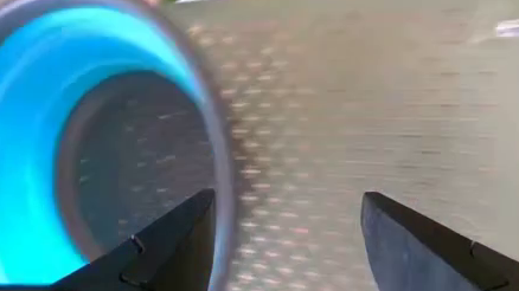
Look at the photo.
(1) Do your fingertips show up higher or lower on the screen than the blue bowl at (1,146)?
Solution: lower
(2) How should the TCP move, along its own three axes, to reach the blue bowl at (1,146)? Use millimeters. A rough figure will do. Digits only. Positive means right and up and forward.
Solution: (-166, -23, 125)
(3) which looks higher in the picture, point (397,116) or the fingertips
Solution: point (397,116)
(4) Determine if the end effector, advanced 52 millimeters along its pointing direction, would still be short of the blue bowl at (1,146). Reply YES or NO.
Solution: YES
